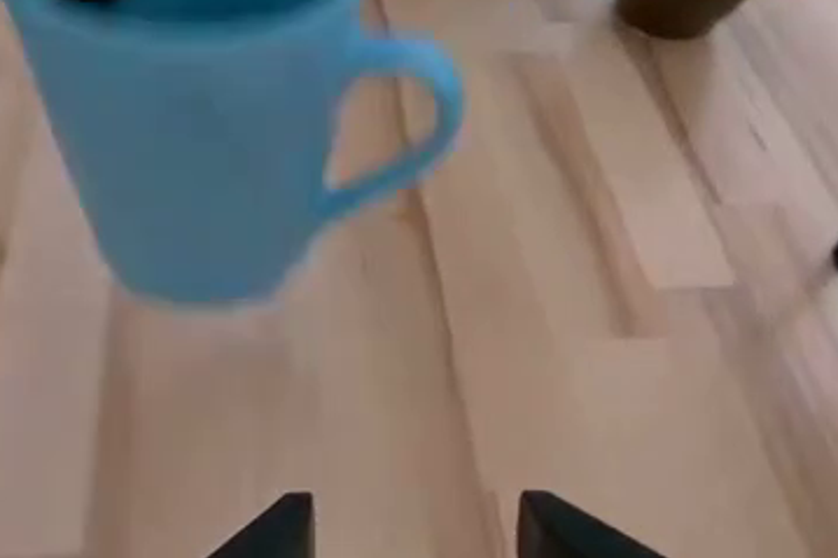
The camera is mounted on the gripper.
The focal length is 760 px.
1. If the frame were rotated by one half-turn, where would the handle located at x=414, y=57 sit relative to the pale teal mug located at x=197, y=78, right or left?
left
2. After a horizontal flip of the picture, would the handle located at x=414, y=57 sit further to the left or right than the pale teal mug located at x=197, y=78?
left
